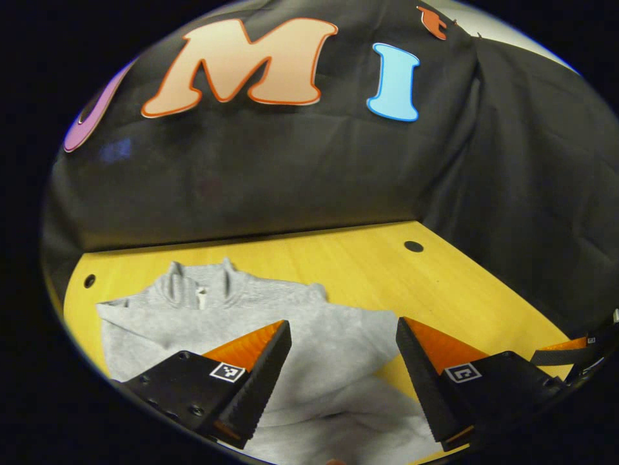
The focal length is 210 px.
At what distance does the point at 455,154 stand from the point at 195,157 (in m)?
0.714

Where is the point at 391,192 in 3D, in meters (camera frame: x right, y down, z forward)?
(0.205, -0.118, 0.484)

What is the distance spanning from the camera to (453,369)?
5.3 cm

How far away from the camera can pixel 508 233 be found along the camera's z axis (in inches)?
16.75

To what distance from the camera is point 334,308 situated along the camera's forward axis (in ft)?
0.921

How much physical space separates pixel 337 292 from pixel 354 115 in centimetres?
40.1

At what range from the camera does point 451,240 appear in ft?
2.083

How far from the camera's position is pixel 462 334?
22.3 cm

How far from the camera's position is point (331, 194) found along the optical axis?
437 millimetres

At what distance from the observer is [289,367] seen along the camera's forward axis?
19.5 cm

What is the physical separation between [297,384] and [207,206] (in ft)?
1.227

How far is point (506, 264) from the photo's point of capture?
0.439m

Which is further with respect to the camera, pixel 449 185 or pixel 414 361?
pixel 449 185

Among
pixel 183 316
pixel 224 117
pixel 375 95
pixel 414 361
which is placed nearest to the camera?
pixel 414 361

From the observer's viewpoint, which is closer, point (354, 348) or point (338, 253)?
point (354, 348)

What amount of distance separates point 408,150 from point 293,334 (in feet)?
1.702

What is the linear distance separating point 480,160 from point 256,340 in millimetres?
771

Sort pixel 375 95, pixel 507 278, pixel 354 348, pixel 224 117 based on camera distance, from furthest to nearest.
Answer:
pixel 507 278, pixel 375 95, pixel 224 117, pixel 354 348

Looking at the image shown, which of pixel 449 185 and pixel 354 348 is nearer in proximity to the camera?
pixel 354 348

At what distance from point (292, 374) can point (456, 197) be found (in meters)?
0.728

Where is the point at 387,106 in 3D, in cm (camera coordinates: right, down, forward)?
(16.7, -34.1, 37.5)

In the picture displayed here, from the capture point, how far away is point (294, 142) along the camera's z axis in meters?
0.364

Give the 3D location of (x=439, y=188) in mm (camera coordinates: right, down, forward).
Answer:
(408, -164, 551)
